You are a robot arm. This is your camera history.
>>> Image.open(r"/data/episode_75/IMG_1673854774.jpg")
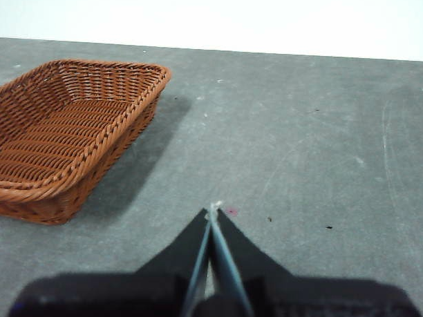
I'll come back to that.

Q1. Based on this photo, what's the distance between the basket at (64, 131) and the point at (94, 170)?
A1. 141 millimetres

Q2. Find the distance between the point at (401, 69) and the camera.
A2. 606 millimetres

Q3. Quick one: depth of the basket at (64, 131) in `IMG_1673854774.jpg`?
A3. 403 millimetres

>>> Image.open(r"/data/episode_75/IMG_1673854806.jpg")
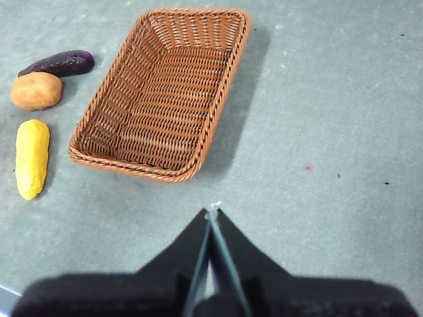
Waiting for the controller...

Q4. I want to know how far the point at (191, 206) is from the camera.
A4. 405 millimetres

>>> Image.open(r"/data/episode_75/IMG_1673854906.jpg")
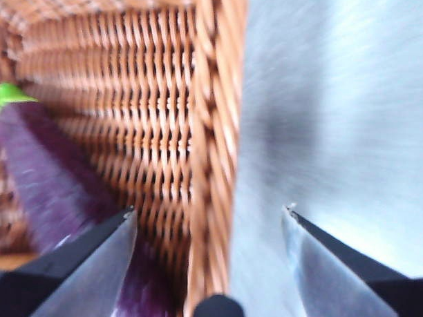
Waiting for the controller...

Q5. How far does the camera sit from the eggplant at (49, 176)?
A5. 145 millimetres

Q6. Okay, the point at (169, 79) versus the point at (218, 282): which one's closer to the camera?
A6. the point at (218, 282)

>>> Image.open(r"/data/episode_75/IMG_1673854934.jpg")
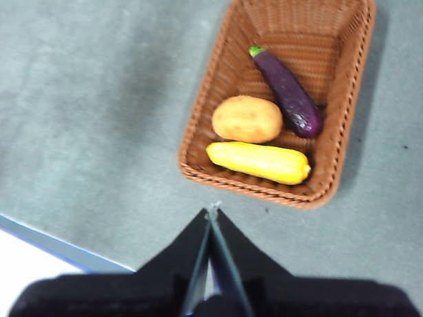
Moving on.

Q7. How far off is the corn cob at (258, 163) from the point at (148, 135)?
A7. 198 millimetres

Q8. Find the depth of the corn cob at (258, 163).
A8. 375 millimetres

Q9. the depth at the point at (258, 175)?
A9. 381 millimetres

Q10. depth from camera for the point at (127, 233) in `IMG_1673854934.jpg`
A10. 452 millimetres

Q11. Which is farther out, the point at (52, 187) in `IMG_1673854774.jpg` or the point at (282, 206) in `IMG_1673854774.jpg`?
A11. the point at (282, 206) in `IMG_1673854774.jpg`

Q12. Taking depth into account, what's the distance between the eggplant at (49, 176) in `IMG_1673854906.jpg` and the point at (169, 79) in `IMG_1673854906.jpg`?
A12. 73 millimetres

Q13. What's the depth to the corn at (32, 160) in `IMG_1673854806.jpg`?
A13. 459 millimetres

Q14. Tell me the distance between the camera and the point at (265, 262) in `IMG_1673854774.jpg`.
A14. 86 millimetres

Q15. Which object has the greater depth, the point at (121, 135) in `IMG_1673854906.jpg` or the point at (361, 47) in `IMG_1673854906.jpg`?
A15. the point at (121, 135) in `IMG_1673854906.jpg`

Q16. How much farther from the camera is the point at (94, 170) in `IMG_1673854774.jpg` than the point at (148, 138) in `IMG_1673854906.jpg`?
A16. 132 millimetres

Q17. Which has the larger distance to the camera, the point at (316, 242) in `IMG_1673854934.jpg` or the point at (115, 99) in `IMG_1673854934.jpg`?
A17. the point at (115, 99) in `IMG_1673854934.jpg`

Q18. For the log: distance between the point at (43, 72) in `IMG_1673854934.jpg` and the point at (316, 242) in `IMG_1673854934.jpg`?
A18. 564 millimetres

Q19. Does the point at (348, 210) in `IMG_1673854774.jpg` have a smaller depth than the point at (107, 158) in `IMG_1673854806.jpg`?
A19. yes

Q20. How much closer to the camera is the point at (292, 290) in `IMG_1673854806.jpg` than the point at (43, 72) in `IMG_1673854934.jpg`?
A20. 543 millimetres

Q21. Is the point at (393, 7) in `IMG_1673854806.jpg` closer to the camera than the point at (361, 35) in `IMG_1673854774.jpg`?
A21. yes

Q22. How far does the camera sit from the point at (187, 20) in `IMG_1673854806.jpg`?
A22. 492 millimetres

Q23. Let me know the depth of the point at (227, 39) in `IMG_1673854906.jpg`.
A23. 96 millimetres

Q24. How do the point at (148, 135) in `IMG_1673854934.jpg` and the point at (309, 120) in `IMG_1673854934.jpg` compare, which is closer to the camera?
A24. the point at (309, 120) in `IMG_1673854934.jpg`

